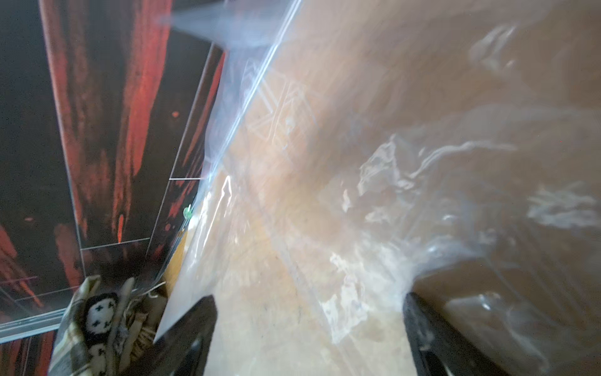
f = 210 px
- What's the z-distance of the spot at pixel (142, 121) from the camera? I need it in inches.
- 9.7in.
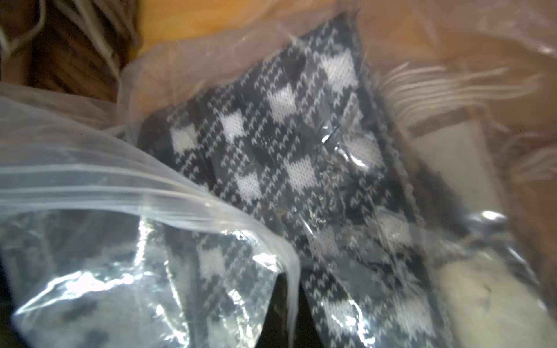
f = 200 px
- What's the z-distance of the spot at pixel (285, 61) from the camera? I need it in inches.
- 5.4in.
